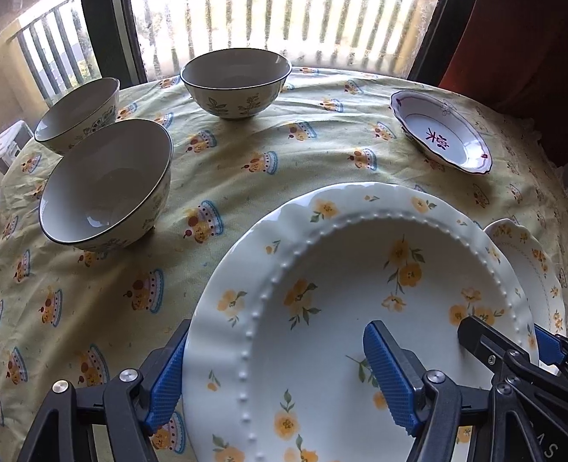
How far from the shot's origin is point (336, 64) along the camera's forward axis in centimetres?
58.2

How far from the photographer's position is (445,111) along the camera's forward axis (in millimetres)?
338

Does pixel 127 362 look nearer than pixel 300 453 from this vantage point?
No

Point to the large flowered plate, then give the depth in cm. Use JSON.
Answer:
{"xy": [347, 339], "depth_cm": 12.1}

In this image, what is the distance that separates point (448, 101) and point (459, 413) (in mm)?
573

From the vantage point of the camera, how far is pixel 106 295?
0.178 metres

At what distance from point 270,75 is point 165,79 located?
0.655 ft

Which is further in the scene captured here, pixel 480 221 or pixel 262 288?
pixel 480 221

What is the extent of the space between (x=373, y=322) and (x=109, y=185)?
232 mm

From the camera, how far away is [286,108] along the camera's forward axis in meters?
0.320

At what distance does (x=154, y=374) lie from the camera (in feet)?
0.234

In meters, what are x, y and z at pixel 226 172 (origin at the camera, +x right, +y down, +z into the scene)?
(-0.057, -0.059, 0.252)

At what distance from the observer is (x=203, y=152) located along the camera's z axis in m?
0.263

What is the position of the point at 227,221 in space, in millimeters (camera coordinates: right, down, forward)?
(-49, -8, 223)

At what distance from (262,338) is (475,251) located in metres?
0.129

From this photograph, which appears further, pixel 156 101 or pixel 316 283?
pixel 156 101

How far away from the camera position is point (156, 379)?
0.068 m

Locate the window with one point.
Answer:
[280,12]

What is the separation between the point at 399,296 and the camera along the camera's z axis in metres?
0.135
